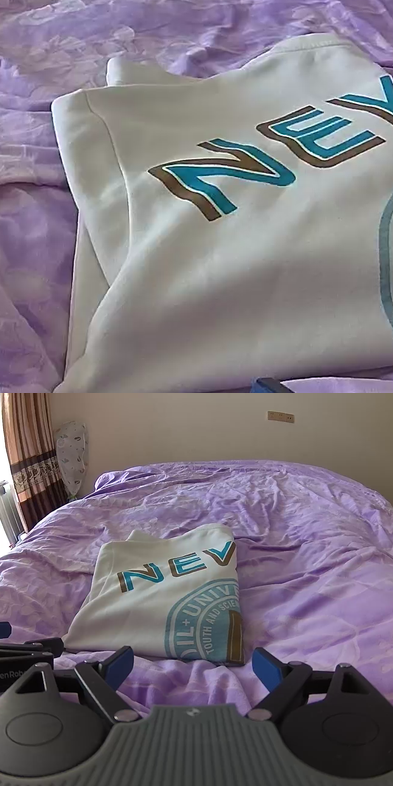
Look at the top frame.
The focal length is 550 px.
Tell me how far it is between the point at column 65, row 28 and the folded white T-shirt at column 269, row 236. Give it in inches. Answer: 15.9 inches
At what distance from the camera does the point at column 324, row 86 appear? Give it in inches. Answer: 16.7 inches
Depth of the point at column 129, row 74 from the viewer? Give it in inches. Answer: 17.1 inches
